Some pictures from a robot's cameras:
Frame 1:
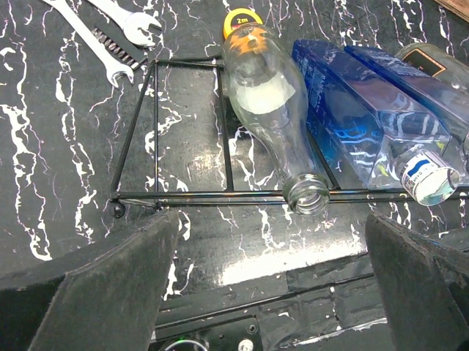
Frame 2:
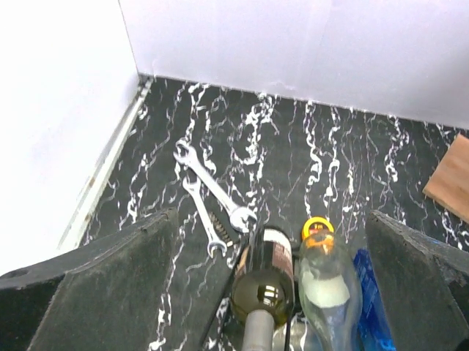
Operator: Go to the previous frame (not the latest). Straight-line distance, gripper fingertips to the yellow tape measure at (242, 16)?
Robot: approx. 38.8 cm
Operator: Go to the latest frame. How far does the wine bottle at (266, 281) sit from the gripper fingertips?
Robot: approx. 22.7 cm
